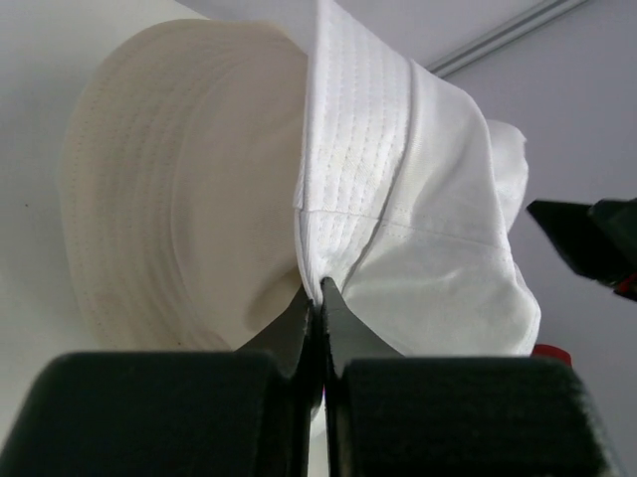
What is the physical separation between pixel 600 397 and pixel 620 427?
5.0cm

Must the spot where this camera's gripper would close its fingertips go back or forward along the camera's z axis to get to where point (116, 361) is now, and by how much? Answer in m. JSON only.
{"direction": "back", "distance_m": 0.115}

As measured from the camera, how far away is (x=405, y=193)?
6.09 inches

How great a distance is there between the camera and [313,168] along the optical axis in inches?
4.87

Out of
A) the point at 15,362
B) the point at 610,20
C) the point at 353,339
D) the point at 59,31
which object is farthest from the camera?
the point at 610,20

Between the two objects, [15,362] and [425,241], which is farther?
[15,362]

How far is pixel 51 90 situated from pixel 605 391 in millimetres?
852

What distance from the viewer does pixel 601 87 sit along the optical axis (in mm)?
644

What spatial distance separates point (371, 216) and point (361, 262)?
0.75 inches

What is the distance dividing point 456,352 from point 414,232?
5.4 centimetres

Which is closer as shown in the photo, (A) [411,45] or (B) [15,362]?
(B) [15,362]

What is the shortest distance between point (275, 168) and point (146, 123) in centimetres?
6.4

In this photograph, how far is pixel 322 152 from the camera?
127mm

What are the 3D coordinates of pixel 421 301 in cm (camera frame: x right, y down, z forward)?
(4.1, 2.5, 16.1)

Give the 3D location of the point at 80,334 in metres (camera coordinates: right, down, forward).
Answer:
(-0.160, 0.061, 0.255)

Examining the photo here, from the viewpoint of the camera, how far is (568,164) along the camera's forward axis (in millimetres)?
674

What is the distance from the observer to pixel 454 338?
0.163 meters

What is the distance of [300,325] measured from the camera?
0.319 feet

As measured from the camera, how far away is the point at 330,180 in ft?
0.430

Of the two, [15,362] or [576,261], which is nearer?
[15,362]

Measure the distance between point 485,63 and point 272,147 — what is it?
2.422 feet

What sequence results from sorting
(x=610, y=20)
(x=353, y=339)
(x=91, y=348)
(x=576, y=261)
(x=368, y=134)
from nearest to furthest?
1. (x=353, y=339)
2. (x=368, y=134)
3. (x=91, y=348)
4. (x=576, y=261)
5. (x=610, y=20)

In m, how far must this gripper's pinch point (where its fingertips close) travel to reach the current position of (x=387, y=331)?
0.035

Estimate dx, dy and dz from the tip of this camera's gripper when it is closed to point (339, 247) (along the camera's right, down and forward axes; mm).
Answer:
(8, -15, -7)

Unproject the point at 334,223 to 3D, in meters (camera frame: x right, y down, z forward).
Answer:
(0.005, -0.007, 0.136)

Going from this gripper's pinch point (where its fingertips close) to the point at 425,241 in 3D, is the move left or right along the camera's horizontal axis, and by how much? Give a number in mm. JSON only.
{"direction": "right", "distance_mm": 45}

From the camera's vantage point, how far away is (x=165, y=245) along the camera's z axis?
16.4 cm
